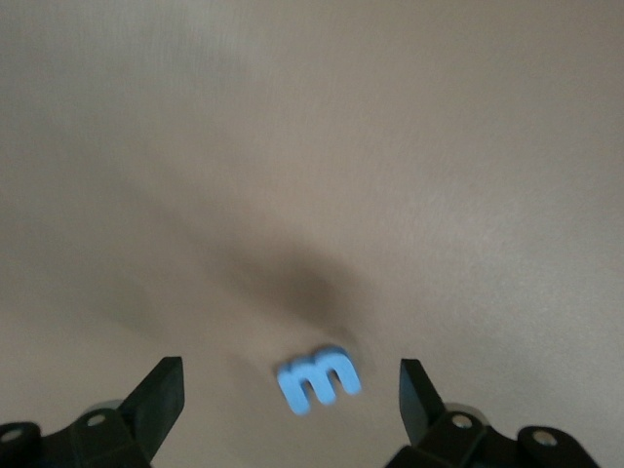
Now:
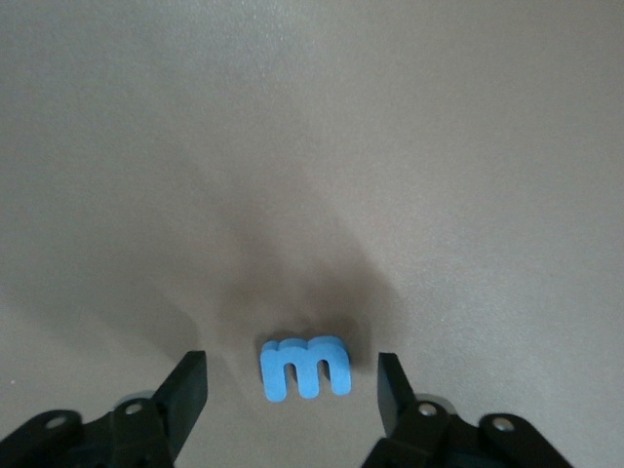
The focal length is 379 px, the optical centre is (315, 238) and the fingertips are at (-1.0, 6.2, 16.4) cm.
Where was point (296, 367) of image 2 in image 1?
[310, 380]
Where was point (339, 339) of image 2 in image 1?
[339, 347]
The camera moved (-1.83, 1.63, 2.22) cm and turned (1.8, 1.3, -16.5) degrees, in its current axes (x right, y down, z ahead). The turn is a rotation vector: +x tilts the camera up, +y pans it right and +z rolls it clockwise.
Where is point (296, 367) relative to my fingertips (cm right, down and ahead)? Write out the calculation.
Match in image 1: (310, 380)
Lens distortion: small
Without the rotation = (310, 380) rotated by (-1.8, -1.3, 16.5) degrees = (259, 385)
Shift in x = 259 - 296 = -37 px
Pixels from centre = 259 - 315 = -56 px
Depth = (focal length × move right - pixels from centre × move ahead) / shift = (379 × (-1.83) - (-56) × 2.22) / (-37) = (-693.57 - (-124.32)) / (-37) = -569.25 / (-37) = 15.4 cm
Right of the camera = (x - centre x) × depth / focal length = (296 - 315) × 15.4 / 379 = -0.8 cm
Down from the camera = (y - centre y) × depth / focal length = (367 - 238) × 15.4 / 379 = 5.2 cm
From the fingertips = (right, down, depth) - fingertips = (-0.8, 5.2, 15.4) - (-1.0, 6.2, 16.4) = (0.2, -1.0, -1.0) cm
Would the fingertips close on that exact spot? maybe
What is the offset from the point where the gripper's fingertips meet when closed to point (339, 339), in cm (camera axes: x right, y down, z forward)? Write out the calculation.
Match in image 1: (339, 347)
Lens distortion: small
Without the rotation = (339, 347) rotated by (-1.8, -1.3, 16.5) degrees = (297, 361)
Shift in x = 297 - 339 = -42 px
Pixels from centre = 297 - 315 = -18 px
Depth = (focal length × move right - pixels from centre × move ahead) / shift = (379 × (-1.83) - (-18) × 2.22) / (-42) = (-693.57 - (-39.96)) / (-42) = -653.61 / (-42) = 15.6 cm
Right of the camera = (x - centre x) × depth / focal length = (339 - 315) × 15.6 / 379 = 1.0 cm
Down from the camera = (y - centre y) × depth / focal length = (339 - 238) × 15.6 / 379 = 4.2 cm
From the fingertips = (right, down, depth) - fingertips = (1.0, 4.2, 15.6) - (-1.0, 6.2, 16.4) = (2.0, -2.0, -0.8) cm
Would the fingertips close on that exact spot? no
